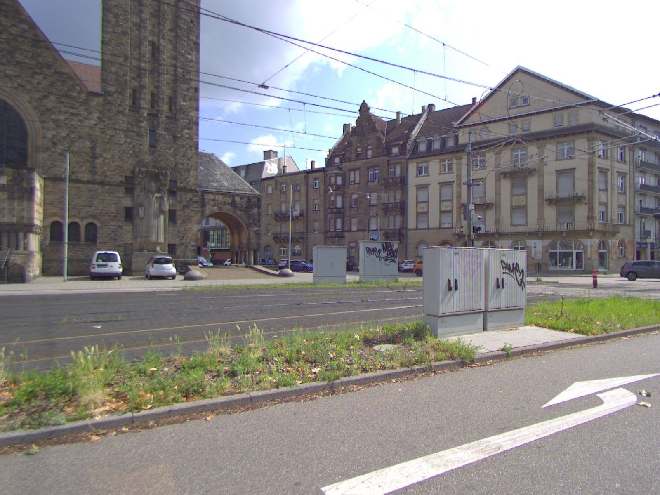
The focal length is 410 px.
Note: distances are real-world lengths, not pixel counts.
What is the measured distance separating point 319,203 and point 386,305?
5761 centimetres

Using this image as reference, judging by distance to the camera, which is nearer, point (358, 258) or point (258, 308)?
point (258, 308)

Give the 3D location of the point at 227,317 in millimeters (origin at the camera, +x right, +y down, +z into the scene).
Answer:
(-2077, 1375, 8441)

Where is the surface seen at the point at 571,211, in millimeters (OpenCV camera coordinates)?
(27487, -3941, 44670)

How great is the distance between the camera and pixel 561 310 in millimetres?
8303

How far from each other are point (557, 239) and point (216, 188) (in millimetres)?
37648

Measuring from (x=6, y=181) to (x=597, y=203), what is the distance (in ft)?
176

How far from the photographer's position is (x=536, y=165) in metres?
47.1

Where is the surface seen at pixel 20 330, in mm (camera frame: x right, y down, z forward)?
(-5180, 1334, 7126)

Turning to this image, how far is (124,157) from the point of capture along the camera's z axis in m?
32.3

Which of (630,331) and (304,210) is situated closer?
(630,331)

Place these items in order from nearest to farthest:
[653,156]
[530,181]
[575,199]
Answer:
1. [575,199]
2. [530,181]
3. [653,156]

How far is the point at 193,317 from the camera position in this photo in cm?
847

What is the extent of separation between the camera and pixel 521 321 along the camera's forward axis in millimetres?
7718

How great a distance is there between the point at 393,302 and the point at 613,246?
46.6 m

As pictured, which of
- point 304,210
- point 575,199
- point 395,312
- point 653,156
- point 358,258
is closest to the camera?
point 395,312

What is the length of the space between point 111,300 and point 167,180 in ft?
97.9

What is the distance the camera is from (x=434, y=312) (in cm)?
653

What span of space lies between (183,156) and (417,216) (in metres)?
33.2

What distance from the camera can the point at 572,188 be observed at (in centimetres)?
4408

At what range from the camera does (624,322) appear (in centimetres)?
739

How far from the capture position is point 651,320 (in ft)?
25.5

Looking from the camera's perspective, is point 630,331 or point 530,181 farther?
point 530,181
